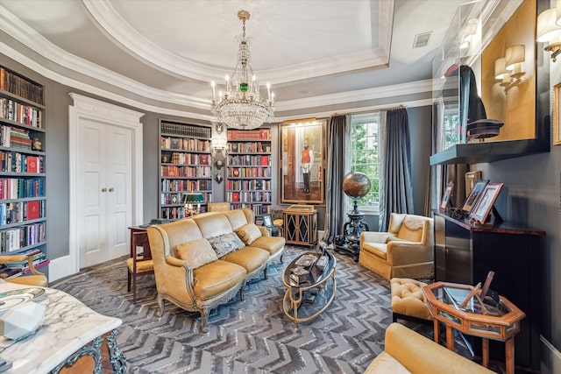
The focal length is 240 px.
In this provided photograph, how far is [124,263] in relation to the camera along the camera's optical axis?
4371 mm

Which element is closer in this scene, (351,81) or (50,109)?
(50,109)

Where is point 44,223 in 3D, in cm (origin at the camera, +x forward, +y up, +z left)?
(341, -53, 338)

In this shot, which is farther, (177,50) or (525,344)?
(177,50)

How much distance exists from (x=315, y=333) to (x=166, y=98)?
5236 mm

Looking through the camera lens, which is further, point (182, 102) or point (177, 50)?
point (182, 102)

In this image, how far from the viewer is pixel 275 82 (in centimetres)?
479

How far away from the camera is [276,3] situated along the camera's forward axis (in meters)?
2.92

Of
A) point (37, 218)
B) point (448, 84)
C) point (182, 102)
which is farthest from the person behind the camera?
point (182, 102)

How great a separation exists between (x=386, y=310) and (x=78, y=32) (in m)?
5.20

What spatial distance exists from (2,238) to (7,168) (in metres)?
0.85

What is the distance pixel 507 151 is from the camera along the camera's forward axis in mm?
1852

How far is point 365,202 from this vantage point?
5254mm

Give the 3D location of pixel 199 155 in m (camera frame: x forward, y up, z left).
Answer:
(5.73, 0.76, 1.95)

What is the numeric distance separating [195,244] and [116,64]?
3.44 meters

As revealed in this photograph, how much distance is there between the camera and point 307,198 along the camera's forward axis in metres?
5.65

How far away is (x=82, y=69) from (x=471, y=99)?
17.7 ft

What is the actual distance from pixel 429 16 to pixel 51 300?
4.26 metres

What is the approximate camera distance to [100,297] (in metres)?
3.03

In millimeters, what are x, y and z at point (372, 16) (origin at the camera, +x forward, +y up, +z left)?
(3102, 2225, -1192)

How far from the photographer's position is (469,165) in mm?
3188

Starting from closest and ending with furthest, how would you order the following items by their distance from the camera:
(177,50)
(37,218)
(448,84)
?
(448,84) → (37,218) → (177,50)

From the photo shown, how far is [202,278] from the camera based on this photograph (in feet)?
7.99
